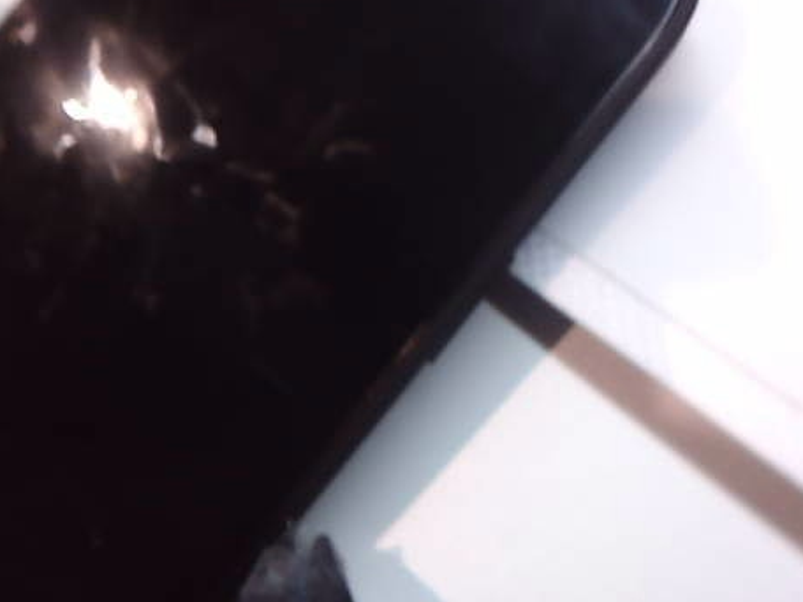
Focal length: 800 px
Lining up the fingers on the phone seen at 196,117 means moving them 1.9cm left and 3.4cm up.
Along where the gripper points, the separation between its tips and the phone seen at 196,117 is 5.0cm.
